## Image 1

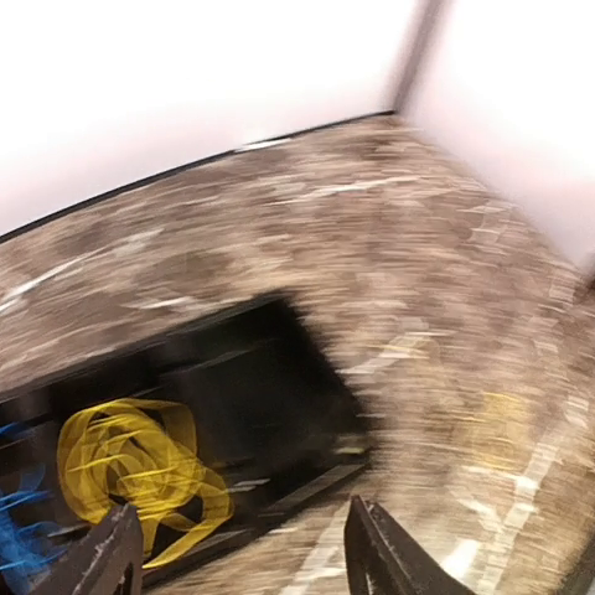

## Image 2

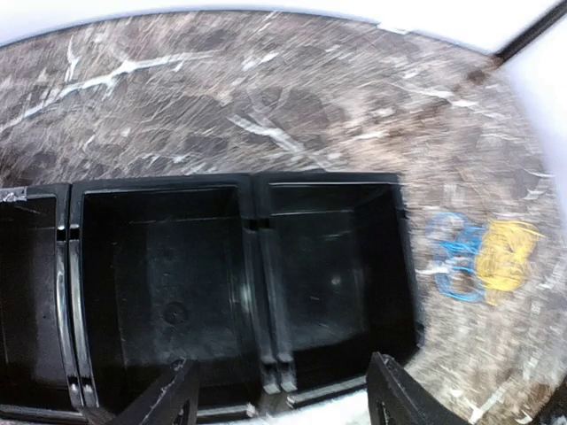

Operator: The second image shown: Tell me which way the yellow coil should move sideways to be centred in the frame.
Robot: Left
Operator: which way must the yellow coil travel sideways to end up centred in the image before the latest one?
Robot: Right
